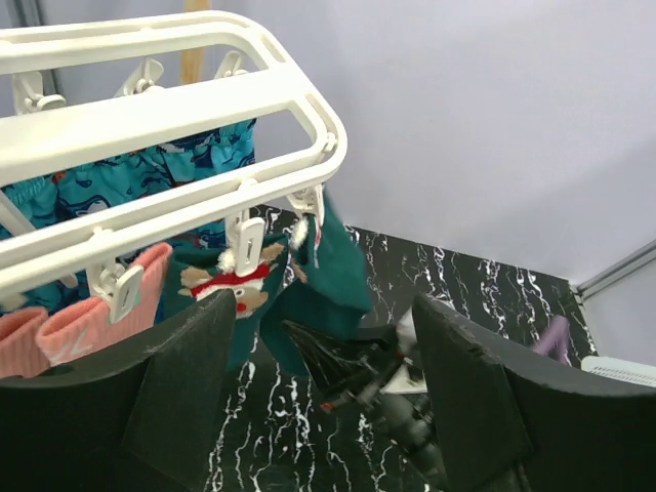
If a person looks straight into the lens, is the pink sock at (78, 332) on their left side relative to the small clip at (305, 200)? no
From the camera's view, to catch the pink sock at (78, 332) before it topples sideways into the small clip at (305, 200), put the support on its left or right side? right
